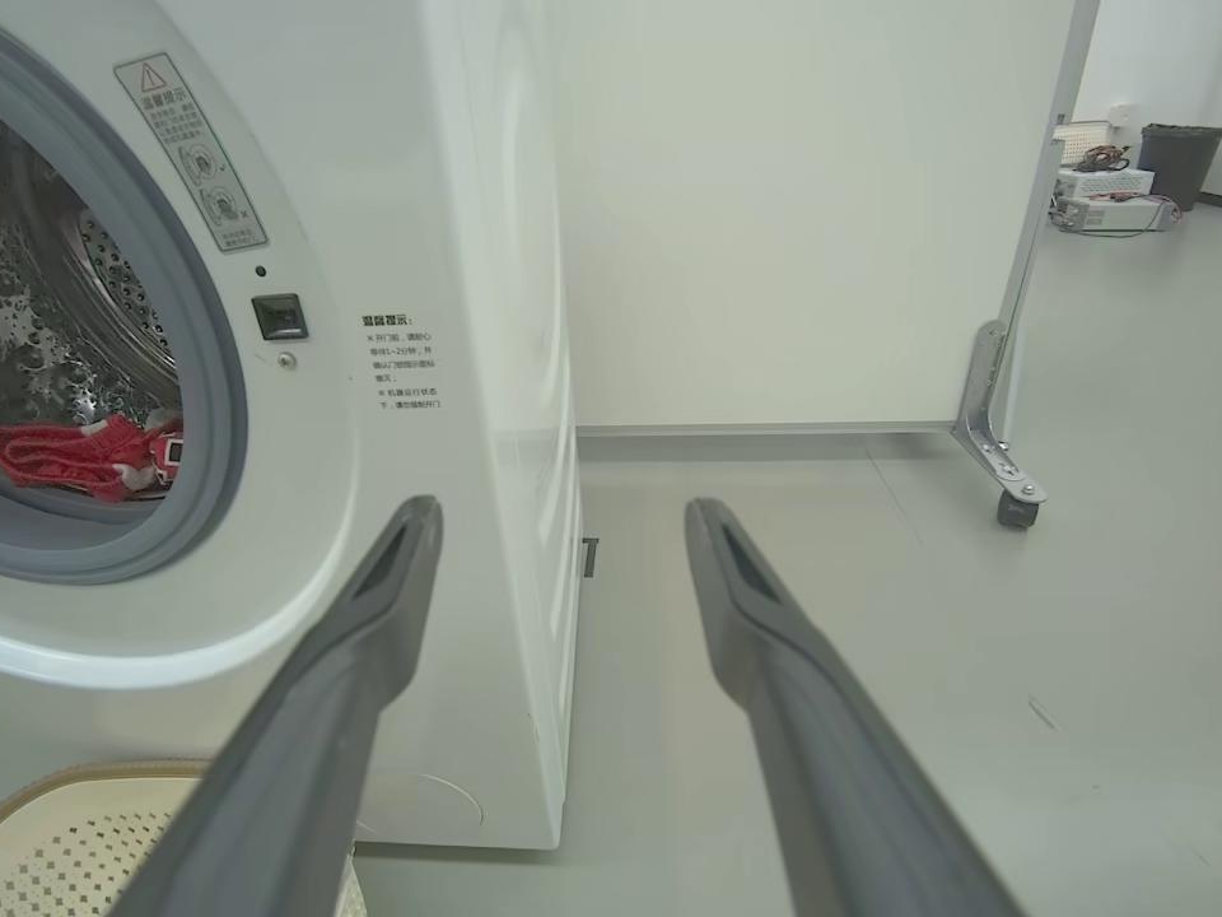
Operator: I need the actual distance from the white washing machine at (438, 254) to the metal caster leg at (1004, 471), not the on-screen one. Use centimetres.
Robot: Approximately 85.8 centimetres.
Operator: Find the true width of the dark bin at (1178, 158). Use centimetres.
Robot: About 21.6 centimetres across.
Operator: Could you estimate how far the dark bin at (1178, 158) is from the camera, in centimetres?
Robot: Somewhere near 191.5 centimetres.
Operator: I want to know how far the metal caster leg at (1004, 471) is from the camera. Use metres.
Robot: I'd estimate 0.805 metres.
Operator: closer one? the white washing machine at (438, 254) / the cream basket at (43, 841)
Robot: The white washing machine is nearer.
